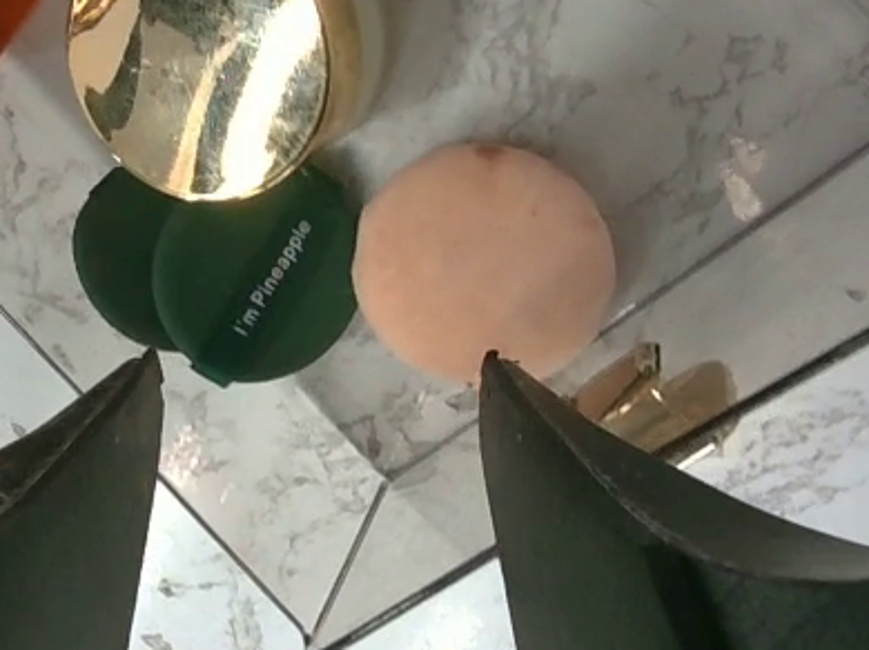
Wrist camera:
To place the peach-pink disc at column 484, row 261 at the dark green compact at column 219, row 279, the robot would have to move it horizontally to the left in the image.
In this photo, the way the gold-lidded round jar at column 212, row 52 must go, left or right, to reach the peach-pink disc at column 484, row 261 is right.
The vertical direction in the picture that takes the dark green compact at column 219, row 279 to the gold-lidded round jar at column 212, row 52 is up.
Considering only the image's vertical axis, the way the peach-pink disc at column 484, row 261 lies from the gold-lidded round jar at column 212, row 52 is down.
